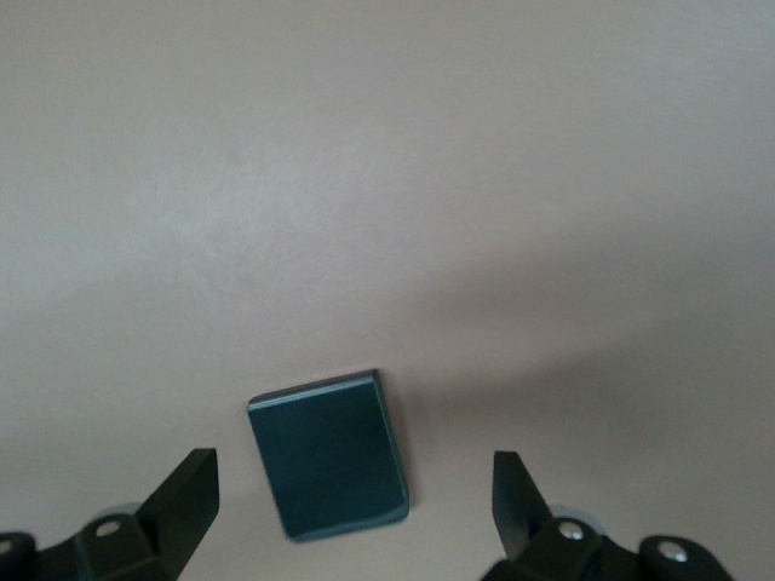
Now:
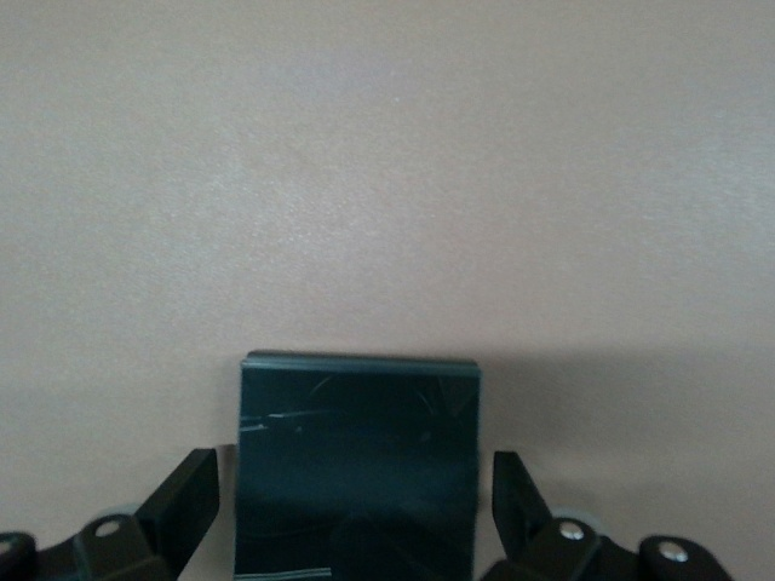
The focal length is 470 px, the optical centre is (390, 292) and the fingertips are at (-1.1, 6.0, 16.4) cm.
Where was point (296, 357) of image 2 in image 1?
[292, 393]
